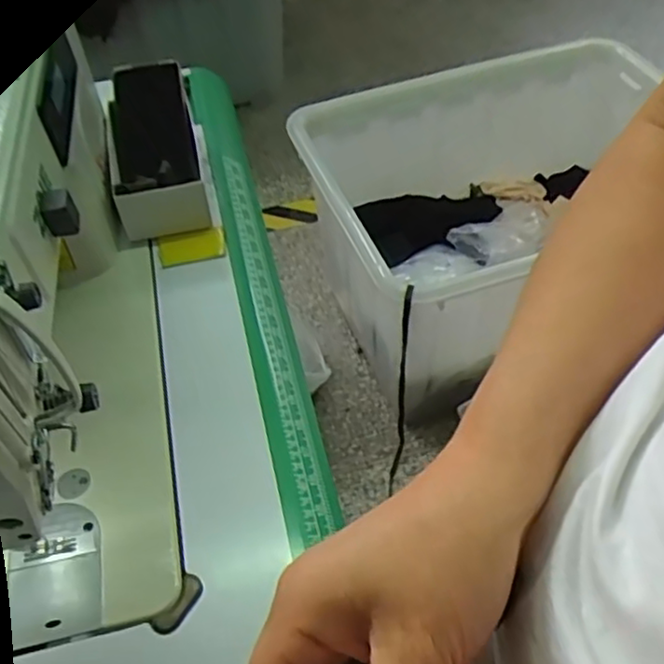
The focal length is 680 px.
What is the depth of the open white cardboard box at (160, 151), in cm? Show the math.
Edges: (133, 65), (166, 236)
Real size ≈ 19.0 cm
Size in the image = sqrt((166 - 133)^2 + (236 - 65)^2) = 174 px
Distance from the camera = focal length * real size / size in the image = 680 * 19.0 / 174 = 74.3 cm
